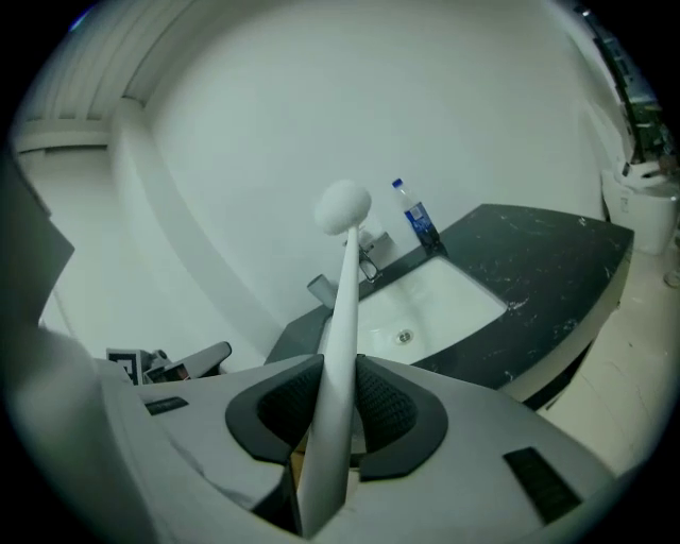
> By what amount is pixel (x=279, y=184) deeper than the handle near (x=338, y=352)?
49.0 cm.
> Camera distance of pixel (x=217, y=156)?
55.6 cm.
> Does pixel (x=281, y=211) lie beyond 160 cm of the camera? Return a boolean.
False
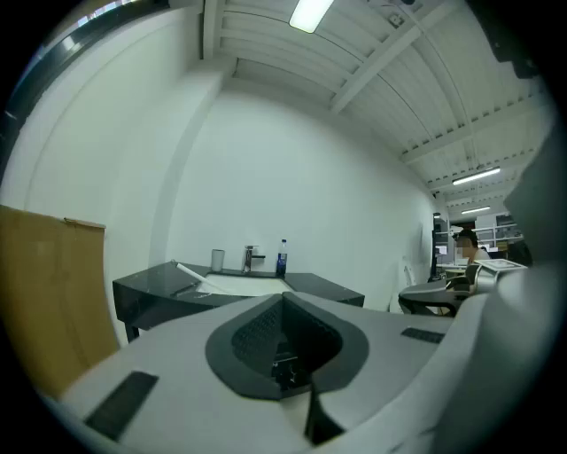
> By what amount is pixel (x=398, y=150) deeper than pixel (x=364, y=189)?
54.3 cm.
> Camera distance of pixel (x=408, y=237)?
194.4 cm.
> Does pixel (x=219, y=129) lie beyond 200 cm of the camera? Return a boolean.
False
